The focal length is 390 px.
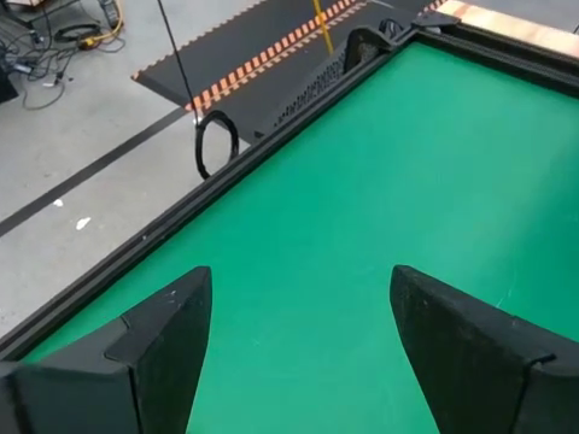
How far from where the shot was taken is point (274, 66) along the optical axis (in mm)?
2187

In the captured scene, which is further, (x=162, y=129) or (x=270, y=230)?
(x=162, y=129)

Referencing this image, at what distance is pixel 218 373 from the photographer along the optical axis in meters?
0.336

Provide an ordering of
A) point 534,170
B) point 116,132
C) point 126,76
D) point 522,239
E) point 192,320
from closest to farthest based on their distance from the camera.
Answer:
1. point 192,320
2. point 522,239
3. point 534,170
4. point 116,132
5. point 126,76

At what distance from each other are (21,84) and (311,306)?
266.3cm

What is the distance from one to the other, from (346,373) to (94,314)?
0.246 meters

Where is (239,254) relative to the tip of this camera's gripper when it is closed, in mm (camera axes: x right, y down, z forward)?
(-57, 20, 303)

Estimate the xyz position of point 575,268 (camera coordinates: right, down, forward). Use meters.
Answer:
(0.284, 0.051, 0.404)

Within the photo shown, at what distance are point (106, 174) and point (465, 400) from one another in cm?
194.7

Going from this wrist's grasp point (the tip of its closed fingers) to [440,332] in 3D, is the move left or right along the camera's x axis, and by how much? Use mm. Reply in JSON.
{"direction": "right", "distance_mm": 29}

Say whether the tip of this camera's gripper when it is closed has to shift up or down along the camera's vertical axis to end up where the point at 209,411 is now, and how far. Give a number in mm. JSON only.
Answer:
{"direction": "down", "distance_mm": 141}

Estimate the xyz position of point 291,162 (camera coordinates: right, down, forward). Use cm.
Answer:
(0.1, -6.9, 49.8)

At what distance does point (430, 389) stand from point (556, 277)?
0.385 metres

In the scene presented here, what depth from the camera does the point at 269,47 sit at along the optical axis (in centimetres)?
232.2

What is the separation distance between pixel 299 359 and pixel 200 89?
6.473 ft

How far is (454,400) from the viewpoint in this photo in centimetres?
7.9

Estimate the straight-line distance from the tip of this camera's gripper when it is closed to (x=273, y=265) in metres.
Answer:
0.298

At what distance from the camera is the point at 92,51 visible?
2.464m

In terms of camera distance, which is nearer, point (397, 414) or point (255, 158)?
point (397, 414)

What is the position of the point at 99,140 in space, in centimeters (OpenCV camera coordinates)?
(-97.2, -39.2, 193.3)

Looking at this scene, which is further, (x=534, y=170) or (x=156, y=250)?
(x=534, y=170)

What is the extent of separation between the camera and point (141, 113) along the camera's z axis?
80.80 inches

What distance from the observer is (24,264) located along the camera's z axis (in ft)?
4.909

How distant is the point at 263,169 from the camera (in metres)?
0.490

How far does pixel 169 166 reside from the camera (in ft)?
5.918

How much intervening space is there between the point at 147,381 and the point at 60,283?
1638 millimetres

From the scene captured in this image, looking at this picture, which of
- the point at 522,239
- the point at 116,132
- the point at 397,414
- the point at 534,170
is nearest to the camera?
the point at 397,414
